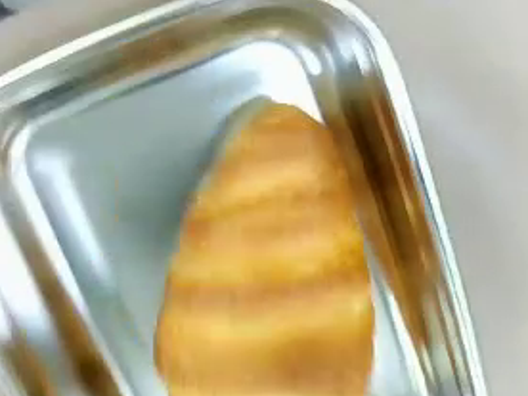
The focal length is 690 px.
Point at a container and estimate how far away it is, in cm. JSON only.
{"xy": [108, 178], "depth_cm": 22.0}
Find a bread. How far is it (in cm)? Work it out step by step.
Location: (264, 314)
Edges: (161, 306), (371, 348)
Size in the image = sqrt((371 - 161)^2 + (348 - 306)^2) = 214 px
Physical size: about 6.4 cm
Depth = focal length * physical size / size in the image = 690 * 6.4 / 214 = 20.6 cm
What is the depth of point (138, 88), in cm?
21.0
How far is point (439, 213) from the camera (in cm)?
17.1
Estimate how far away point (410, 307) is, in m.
0.231
